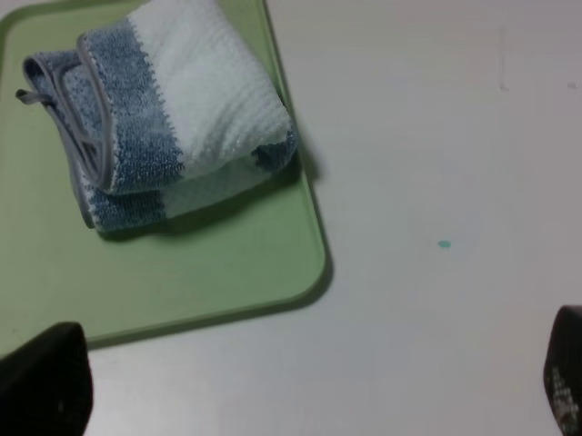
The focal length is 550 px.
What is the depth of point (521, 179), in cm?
43.5
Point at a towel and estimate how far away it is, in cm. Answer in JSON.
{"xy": [173, 120], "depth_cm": 40.2}
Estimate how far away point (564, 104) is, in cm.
47.6
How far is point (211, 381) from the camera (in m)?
0.360
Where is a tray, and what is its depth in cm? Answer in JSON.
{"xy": [245, 256], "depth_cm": 40.9}
